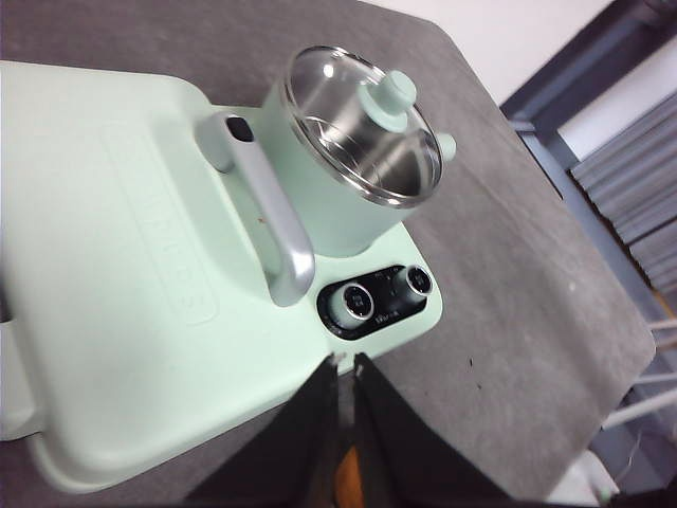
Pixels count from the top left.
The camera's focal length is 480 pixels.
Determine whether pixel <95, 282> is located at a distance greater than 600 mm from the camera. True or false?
false

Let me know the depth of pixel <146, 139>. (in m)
0.325 m

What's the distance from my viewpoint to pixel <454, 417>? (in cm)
47.7 cm

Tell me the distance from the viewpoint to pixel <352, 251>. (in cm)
41.6 cm

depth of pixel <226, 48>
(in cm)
57.1 cm

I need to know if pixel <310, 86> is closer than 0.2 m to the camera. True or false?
false

